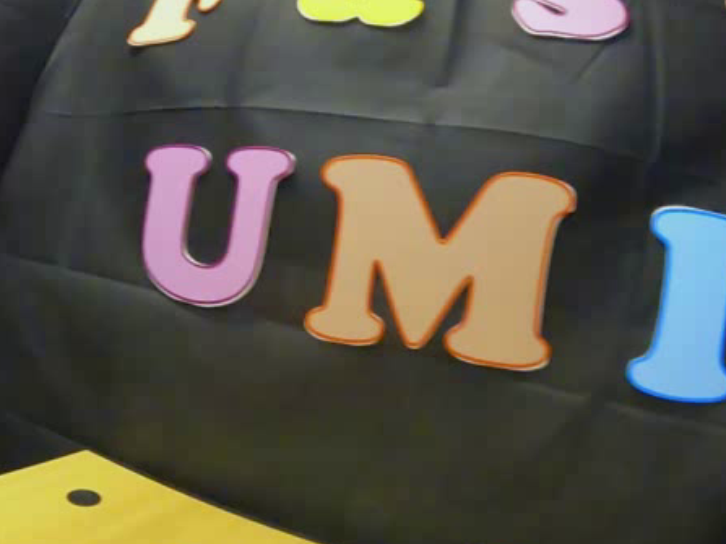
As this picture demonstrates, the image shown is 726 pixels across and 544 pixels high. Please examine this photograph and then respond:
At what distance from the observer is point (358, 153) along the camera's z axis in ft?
2.506

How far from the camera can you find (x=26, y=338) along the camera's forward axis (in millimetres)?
896

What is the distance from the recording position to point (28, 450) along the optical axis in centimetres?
85.6

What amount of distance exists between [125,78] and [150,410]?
0.748 meters

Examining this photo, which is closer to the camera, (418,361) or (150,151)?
(418,361)

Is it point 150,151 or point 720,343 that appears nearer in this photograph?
point 720,343

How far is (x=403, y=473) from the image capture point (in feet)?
2.185

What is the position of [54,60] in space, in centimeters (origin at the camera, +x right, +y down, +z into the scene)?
(-72.7, -63.9, 107.5)

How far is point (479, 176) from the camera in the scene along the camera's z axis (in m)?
0.708

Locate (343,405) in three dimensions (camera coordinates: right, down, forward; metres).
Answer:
(-0.025, 0.203, 0.704)

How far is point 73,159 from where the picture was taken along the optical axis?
0.953m

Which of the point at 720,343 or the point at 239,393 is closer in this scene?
the point at 720,343

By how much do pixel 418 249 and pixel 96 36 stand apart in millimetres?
973

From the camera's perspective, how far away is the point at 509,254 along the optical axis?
680 mm

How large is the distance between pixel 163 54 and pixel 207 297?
0.591 meters

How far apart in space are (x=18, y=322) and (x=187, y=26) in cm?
76.4

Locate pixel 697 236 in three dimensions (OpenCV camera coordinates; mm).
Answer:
(446, -76, 618)

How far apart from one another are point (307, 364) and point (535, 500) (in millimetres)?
377

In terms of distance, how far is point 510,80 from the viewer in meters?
0.720

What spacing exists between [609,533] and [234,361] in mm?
606

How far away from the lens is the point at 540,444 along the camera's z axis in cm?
62.6
